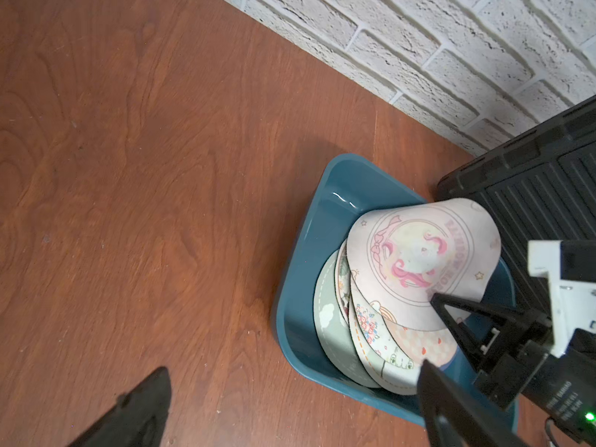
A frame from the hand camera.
depth of the bent unicorn coaster
Give it in mm.
Answer: 313 mm
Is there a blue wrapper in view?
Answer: no
